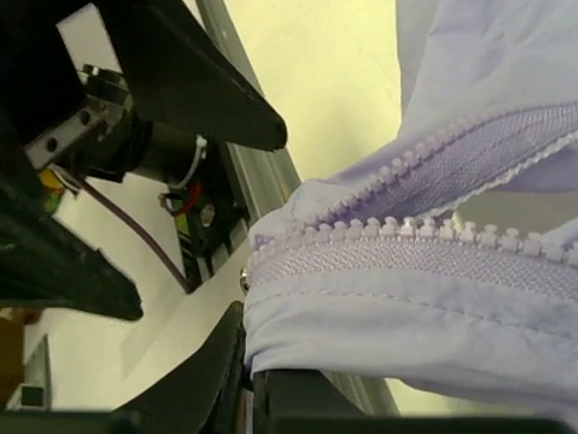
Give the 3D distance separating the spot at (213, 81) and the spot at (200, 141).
approx. 29cm

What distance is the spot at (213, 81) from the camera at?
approx. 21cm

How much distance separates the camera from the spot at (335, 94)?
approx. 39cm

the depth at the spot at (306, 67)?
approx. 43cm

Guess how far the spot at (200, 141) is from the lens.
approx. 50cm

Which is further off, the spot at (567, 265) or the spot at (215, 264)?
the spot at (215, 264)

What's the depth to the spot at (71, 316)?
approx. 75cm

